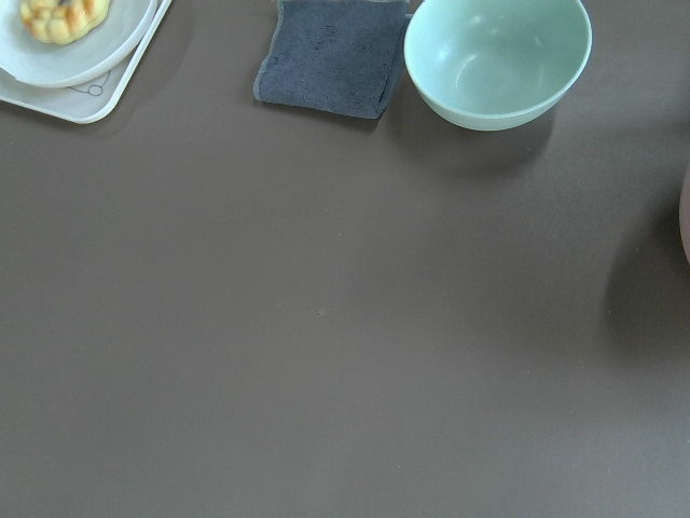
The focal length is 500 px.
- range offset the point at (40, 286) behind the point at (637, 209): 8.7 centimeters
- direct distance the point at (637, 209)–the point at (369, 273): 20.5 centimeters
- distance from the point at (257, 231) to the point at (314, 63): 16.4 centimeters
